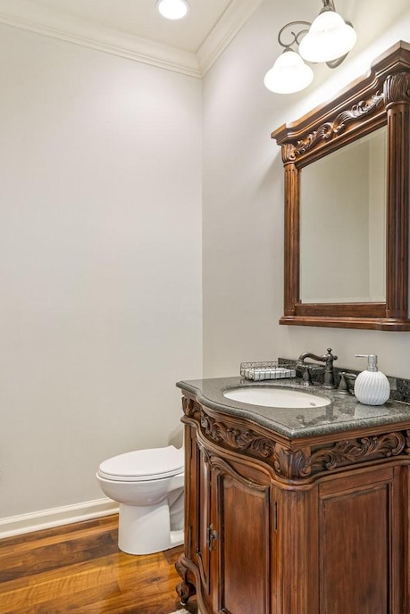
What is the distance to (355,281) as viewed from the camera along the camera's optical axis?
1.52 metres

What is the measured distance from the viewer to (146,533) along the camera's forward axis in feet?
6.66

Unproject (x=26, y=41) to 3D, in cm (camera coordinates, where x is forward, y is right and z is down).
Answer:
(230, -101, -150)

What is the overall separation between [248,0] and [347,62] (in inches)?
38.1

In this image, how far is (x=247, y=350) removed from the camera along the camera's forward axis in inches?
87.2

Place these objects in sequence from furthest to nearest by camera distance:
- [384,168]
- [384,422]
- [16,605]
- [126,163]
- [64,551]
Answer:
1. [126,163]
2. [64,551]
3. [16,605]
4. [384,168]
5. [384,422]

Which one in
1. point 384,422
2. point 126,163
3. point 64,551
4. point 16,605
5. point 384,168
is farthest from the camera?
point 126,163

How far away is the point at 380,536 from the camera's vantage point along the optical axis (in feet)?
3.83

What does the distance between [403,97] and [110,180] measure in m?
1.72

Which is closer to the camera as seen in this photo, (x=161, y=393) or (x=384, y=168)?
(x=384, y=168)

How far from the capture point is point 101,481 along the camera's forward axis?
1916 mm

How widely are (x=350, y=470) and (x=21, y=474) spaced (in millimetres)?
1885

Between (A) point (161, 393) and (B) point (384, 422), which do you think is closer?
(B) point (384, 422)

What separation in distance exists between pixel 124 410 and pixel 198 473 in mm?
1056

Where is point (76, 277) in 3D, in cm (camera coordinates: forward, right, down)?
(240, -76, -17)

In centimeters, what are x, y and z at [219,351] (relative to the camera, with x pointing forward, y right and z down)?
(252, 9, 28)

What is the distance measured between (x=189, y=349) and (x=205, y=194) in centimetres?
105

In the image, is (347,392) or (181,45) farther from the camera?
(181,45)

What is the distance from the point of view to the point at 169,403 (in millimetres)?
2634

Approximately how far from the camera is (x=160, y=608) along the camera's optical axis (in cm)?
166

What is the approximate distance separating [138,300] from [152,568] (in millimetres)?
1459

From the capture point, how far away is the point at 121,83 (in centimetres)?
254

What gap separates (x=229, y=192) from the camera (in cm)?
242
